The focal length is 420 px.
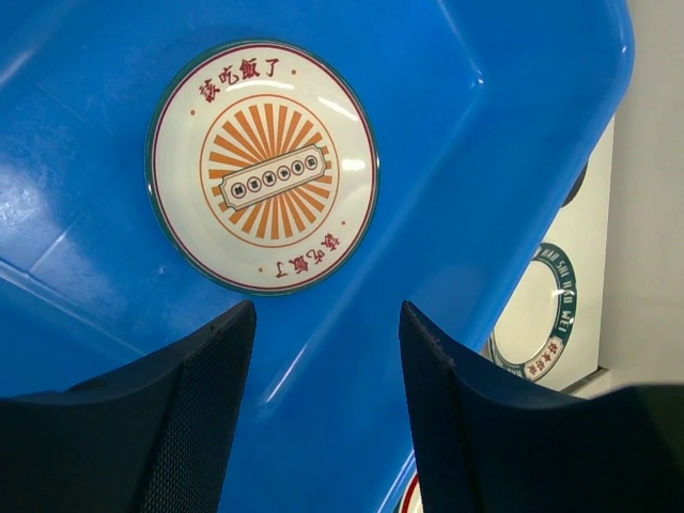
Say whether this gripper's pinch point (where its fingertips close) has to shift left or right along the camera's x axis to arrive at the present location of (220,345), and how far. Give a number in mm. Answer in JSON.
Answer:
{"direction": "left", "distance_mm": 25}

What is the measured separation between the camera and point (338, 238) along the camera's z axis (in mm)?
380

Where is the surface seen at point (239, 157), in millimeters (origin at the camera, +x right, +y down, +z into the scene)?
(-80, -81, 330)

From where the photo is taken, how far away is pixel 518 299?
1.880 feet

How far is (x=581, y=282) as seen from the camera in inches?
26.12

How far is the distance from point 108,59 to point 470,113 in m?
0.342

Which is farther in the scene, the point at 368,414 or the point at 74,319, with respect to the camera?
the point at 368,414

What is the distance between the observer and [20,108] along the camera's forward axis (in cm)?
25.6

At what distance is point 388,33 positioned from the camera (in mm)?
395

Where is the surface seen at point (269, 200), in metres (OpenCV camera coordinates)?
(-0.060, -0.050, 0.348)

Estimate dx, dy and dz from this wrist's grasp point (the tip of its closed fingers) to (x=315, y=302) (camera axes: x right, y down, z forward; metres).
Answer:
(-0.018, 0.023, 0.240)

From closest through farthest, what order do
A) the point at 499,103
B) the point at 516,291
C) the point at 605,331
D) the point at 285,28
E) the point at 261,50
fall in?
the point at 261,50 < the point at 285,28 < the point at 499,103 < the point at 516,291 < the point at 605,331

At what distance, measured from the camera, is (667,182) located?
0.638m

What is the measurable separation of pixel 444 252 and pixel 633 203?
0.505 meters

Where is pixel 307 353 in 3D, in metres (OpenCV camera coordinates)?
(-0.032, 0.086, 0.388)

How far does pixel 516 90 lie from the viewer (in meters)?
0.424

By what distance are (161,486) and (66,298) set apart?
0.260 meters

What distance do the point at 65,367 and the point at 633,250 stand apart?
79.3cm

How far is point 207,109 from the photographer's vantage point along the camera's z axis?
12.11 inches

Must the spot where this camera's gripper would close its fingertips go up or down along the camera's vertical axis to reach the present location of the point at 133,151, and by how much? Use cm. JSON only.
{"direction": "up", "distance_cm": 9.4}

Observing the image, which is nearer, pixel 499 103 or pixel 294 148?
pixel 294 148

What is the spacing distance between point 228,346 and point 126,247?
8.88 inches

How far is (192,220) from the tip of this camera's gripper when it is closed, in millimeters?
198

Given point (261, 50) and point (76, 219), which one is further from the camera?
point (261, 50)

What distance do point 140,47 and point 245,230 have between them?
0.147 m

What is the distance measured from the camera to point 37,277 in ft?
0.892

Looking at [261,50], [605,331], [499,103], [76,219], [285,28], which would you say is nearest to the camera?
[76,219]
